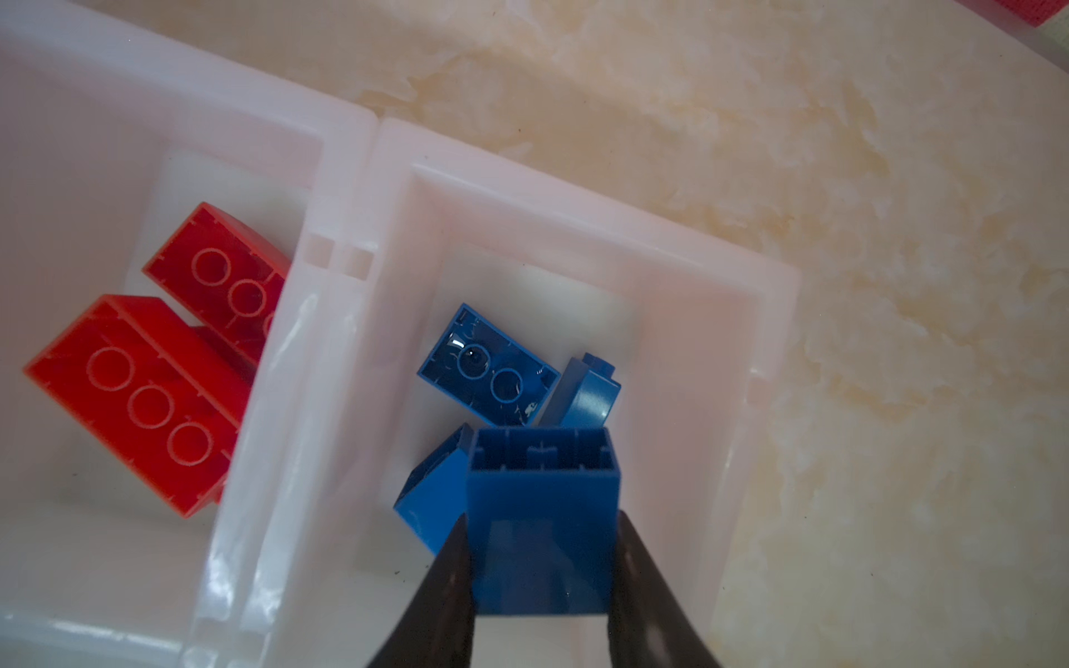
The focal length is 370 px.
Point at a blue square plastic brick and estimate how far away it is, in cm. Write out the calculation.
Location: (543, 476)
Opposite edges: (467, 521), (616, 521)
Size in the image = 616 - 467 = 149 px
Real size ≈ 3.0 cm
Distance from the camera = focal length · real size / size in the image = 370 · 3.0 / 149 = 7.4 cm
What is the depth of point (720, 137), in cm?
18.6
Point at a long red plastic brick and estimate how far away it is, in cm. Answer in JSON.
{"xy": [128, 369], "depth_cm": 11.8}
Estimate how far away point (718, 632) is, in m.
0.188
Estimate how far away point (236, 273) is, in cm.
14.0
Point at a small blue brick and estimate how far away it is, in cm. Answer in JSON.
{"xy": [432, 502], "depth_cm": 13.7}
